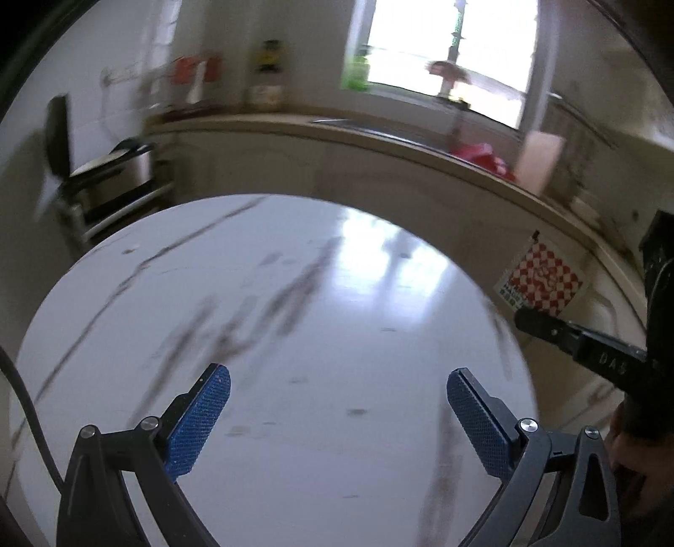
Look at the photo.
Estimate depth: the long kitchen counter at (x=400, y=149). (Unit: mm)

Roughly 615 mm from the viewpoint.

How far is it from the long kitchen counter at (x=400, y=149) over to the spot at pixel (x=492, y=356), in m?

roughly 0.566 m

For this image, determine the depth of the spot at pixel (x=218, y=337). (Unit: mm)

About 234 mm from the camera.

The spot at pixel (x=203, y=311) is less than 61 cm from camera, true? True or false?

True

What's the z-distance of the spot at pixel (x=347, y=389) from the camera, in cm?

The camera is 22.3 cm from the spot at pixel (x=347, y=389).

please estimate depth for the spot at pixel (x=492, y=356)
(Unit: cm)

Approximately 28.1 cm.

